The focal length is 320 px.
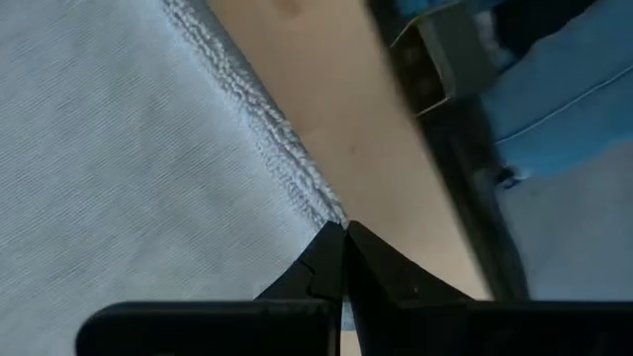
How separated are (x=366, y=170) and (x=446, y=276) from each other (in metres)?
0.082

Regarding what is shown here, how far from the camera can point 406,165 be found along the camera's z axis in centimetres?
19.4

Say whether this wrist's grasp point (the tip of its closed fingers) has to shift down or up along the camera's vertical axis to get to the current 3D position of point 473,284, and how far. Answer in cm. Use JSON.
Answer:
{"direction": "down", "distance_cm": 4.5}

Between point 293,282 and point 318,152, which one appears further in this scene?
point 318,152

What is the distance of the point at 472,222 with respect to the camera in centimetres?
19.5

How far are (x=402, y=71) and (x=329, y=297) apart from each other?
167 mm

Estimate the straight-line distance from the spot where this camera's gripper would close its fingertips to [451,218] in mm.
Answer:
111

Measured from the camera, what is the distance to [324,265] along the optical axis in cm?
7.2

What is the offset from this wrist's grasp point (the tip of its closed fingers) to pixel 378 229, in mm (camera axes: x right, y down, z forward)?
(26, 11, 84)

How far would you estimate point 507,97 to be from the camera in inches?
7.34

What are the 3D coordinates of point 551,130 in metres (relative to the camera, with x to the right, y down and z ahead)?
(0.137, -0.030, 0.186)

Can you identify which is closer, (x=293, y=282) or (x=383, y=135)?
(x=293, y=282)

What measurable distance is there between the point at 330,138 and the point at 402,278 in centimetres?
13.5

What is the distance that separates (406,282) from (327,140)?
13.6cm

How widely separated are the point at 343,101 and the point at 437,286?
14.7 centimetres

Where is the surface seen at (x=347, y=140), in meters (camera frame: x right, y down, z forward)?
(0.017, -0.024, 0.193)

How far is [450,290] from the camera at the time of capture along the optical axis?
0.205 ft

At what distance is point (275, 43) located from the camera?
0.628 feet

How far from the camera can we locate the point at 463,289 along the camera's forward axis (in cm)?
19.6

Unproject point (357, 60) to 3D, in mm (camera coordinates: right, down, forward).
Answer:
(23, -73, 193)

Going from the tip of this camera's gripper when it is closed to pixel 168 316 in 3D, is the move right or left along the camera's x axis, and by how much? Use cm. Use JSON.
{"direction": "left", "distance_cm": 2.6}

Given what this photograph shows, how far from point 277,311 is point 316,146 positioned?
6.37 inches

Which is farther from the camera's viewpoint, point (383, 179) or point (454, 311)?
point (383, 179)

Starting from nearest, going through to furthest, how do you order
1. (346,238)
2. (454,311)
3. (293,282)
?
1. (454,311)
2. (293,282)
3. (346,238)

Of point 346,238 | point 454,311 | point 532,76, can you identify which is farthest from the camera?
point 532,76

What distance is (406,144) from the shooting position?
0.636 feet

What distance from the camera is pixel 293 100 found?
0.192m
